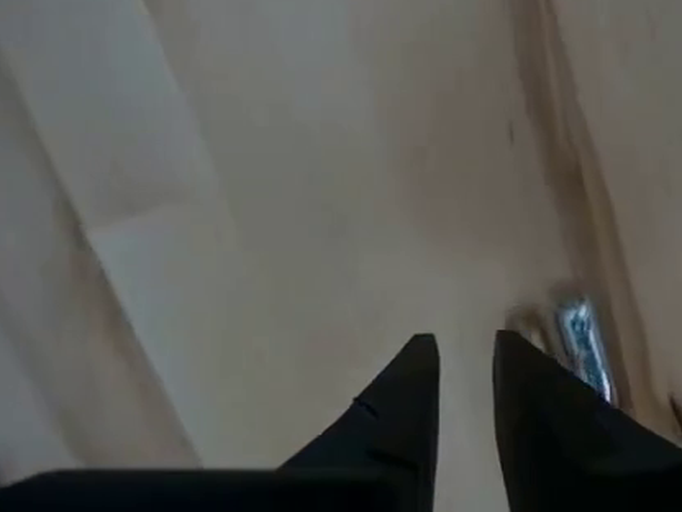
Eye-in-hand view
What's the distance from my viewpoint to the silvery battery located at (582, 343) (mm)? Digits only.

136

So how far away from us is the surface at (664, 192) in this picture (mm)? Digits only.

120

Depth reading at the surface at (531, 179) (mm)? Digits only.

126

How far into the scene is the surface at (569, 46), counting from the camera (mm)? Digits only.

116

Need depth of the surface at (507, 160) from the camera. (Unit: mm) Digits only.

126

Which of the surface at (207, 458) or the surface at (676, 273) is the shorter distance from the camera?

surface at (676, 273)

